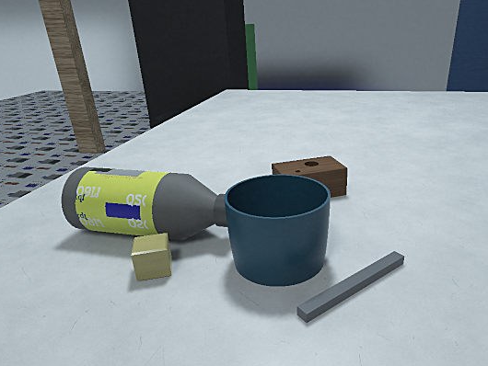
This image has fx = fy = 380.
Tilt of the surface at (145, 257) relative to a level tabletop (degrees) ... 89 deg
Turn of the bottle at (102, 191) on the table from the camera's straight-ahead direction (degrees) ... 70 deg
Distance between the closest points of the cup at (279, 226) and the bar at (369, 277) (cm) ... 2.4 cm
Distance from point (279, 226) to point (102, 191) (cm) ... 17.6 cm
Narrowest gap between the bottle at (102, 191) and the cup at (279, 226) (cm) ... 0.6 cm
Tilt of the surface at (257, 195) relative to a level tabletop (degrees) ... 89 deg
